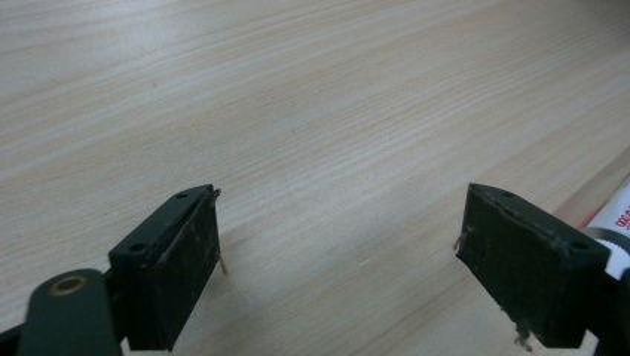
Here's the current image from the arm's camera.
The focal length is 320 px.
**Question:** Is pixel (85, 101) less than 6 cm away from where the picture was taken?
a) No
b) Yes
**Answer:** a) No

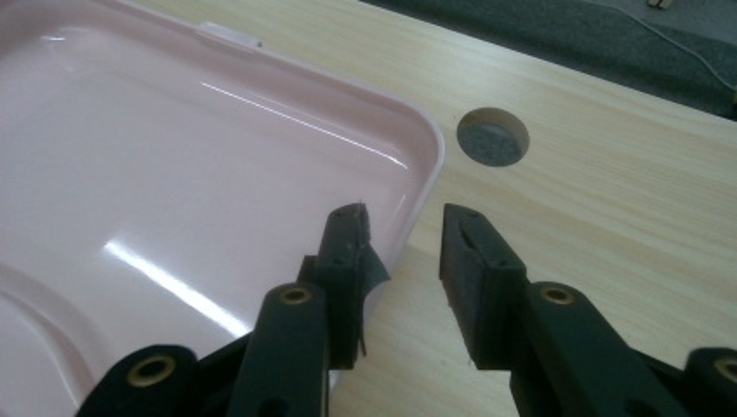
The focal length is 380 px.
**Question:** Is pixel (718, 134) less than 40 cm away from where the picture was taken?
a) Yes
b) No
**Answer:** a) Yes

